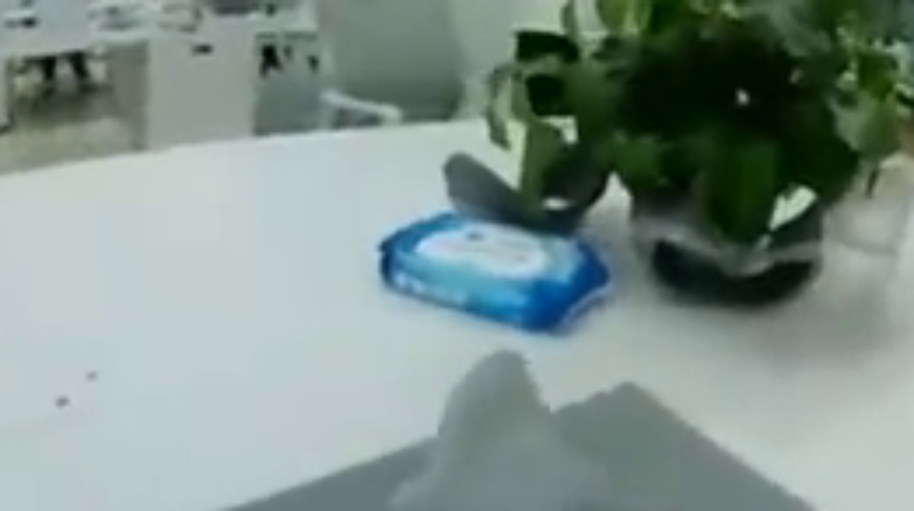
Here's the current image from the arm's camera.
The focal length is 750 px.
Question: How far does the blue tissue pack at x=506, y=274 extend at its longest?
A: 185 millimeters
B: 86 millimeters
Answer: A: 185 millimeters

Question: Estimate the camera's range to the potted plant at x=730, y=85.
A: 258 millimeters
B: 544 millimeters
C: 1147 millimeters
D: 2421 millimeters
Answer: B: 544 millimeters

